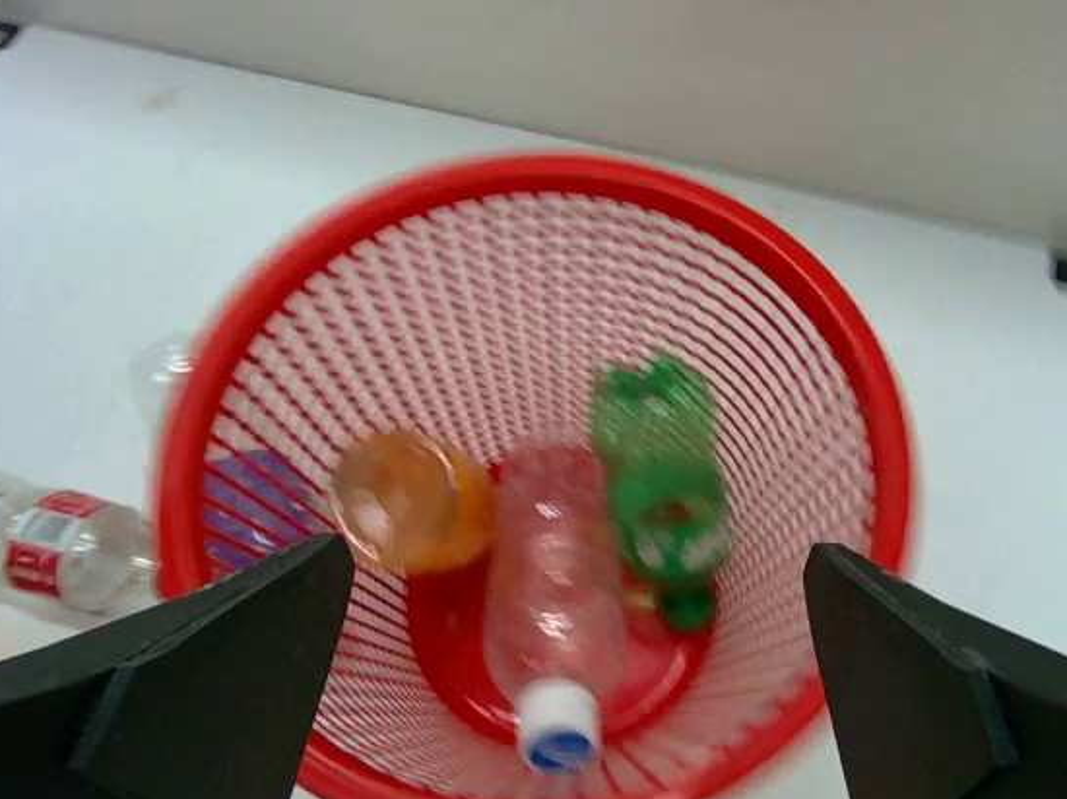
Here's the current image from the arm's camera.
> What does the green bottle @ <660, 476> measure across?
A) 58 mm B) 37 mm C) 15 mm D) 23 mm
A)
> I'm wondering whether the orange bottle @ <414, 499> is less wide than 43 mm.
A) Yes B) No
B)
